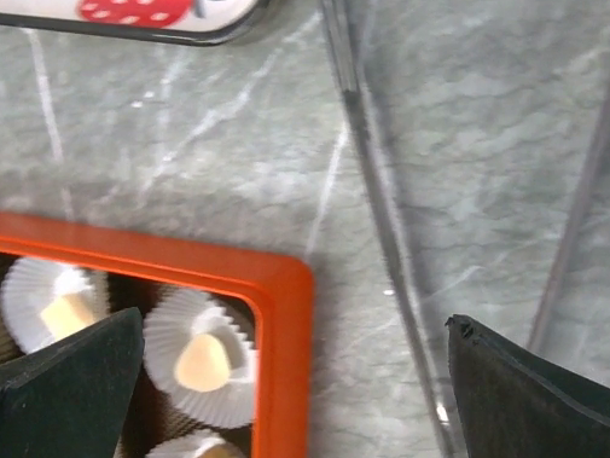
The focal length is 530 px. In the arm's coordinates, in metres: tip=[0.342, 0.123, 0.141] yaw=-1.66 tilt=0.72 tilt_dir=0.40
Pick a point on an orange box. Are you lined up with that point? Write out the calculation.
Orange box: at (265, 280)
Spot straight below the gripper: (400, 235)
Error right in the image: about -0.055 m
Error up in the image: about -0.018 m
Image right, in the arm's axes = (cos(yaw), sin(yaw)) = (cos(-1.66), sin(-1.66)) = (-0.089, -0.996)
Image up, in the arm's axes = (-sin(yaw), cos(yaw)) = (0.996, -0.089)
Move = error right * image right + error up * image up = -0.055 * (-0.089, -0.996) + (-0.018) * (0.996, -0.089) = (-0.013, 0.056) m
Target = tip + move = (0.342, 0.123) + (-0.013, 0.056) = (0.329, 0.179) m
Length of the move = sqrt((-0.013)^2 + 0.056^2) = 0.057 m
Lined up (within 0.02 m)? 0.057 >= 0.02, so no
